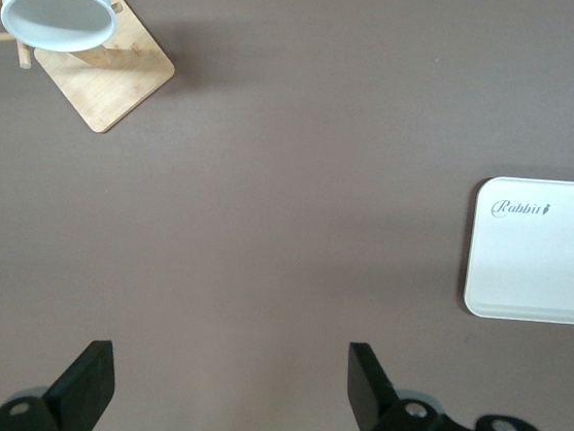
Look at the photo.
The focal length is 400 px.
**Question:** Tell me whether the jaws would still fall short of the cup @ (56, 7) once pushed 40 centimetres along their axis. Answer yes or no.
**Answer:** No

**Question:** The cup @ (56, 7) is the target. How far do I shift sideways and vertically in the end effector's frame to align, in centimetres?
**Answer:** left 15.8 and up 21.9

